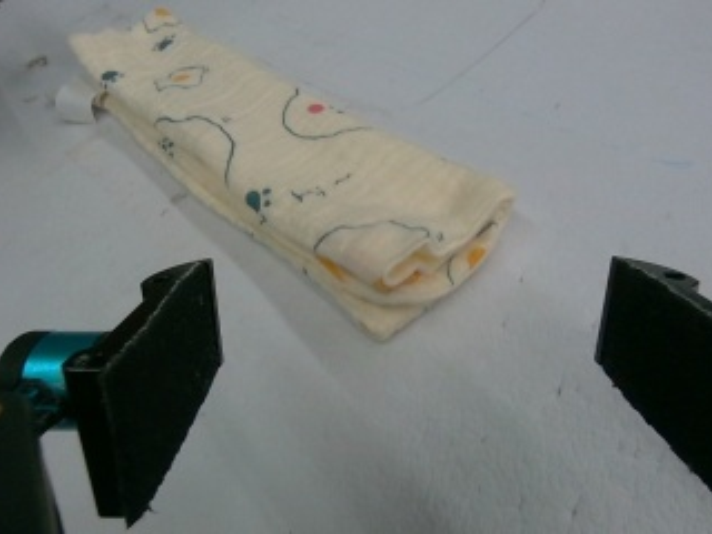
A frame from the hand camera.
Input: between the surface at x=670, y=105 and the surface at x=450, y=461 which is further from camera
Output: Farther: the surface at x=670, y=105
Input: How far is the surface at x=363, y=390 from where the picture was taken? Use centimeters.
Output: Around 16.0 centimetres.
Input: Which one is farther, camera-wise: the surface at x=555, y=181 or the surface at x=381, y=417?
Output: The surface at x=555, y=181, it's more distant.
